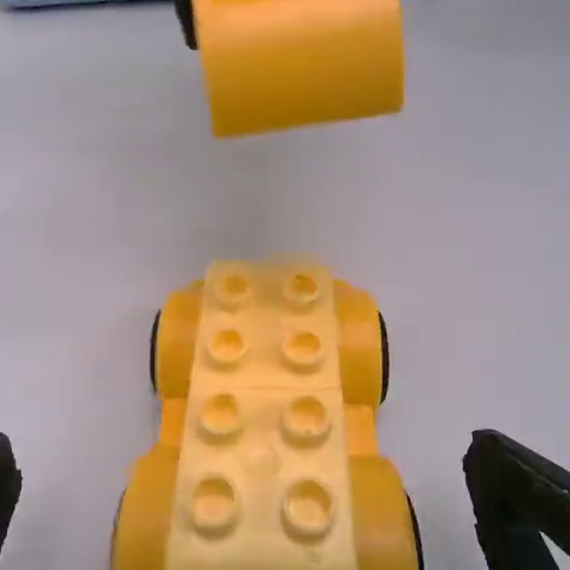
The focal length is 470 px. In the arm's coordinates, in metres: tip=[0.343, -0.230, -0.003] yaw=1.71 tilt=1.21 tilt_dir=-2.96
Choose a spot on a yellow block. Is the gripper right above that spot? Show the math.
Yellow block: at (286, 62)
Spot straight below the gripper: (242, 457)
Gap right in the picture ≈ 0.015 m
Gap up in the picture ≈ 0.041 m
Picture right, in the arm's axes = (cos(yaw), sin(yaw)) = (cos(1.71), sin(1.71)) = (-0.139, 0.990)
Picture up, in the arm's axes = (-sin(yaw), cos(yaw)) = (-0.990, -0.139)
Move = gap right · picture right + gap up · picture up = 0.015 · (-0.139, 0.990) + 0.041 · (-0.990, -0.139) = (-0.043, 0.009) m
Goal = tip + move = (0.343, -0.230) + (-0.043, 0.009) = (0.300, -0.221) m
Length of the move = √((-0.043)² + 0.009²) = 0.044 m
Lined up (within 0.02 m)? 0.044 ≥ 0.02, so no
